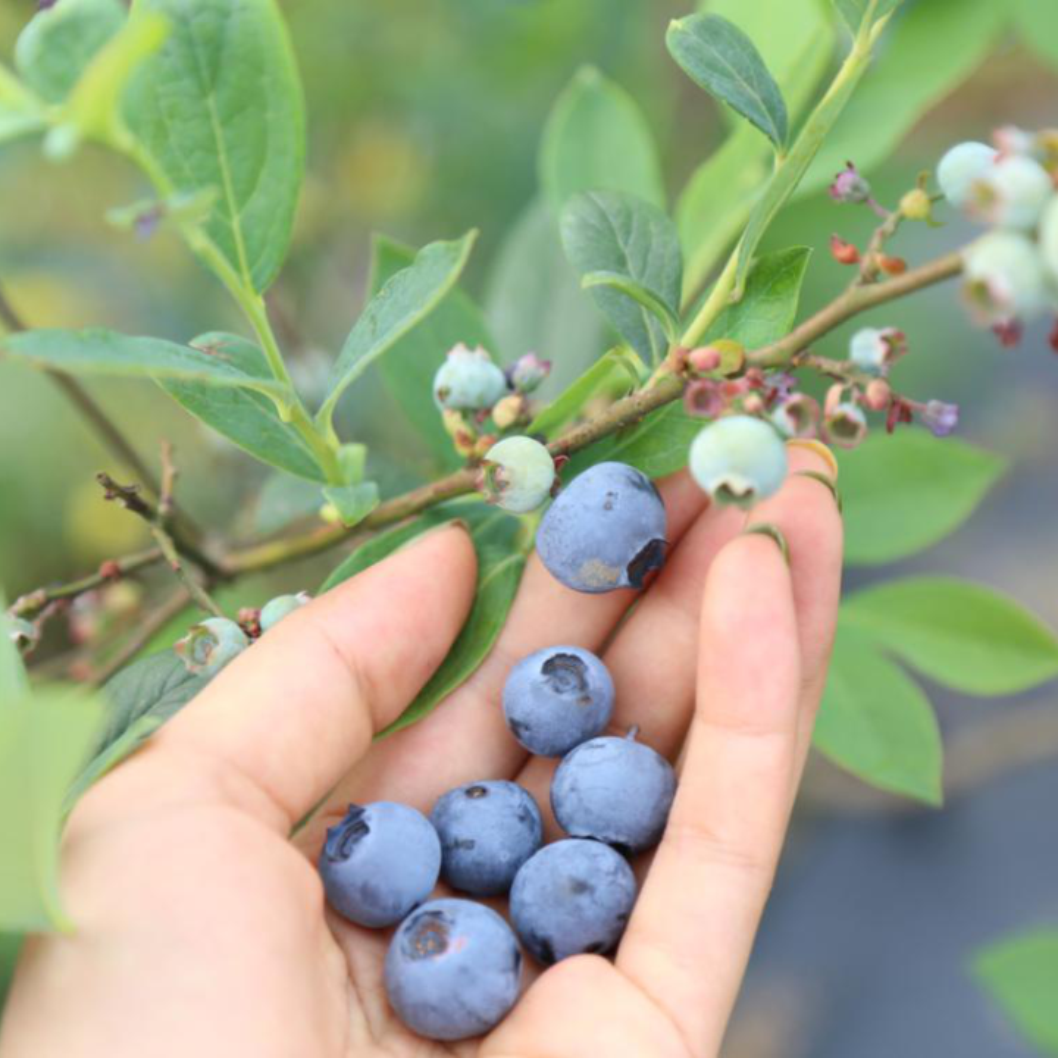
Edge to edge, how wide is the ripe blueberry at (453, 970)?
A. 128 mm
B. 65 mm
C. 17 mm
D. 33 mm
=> C.
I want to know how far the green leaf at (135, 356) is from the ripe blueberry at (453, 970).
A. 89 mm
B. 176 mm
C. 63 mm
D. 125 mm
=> A.
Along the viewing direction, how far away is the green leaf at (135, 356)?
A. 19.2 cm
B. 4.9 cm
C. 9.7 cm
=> A.
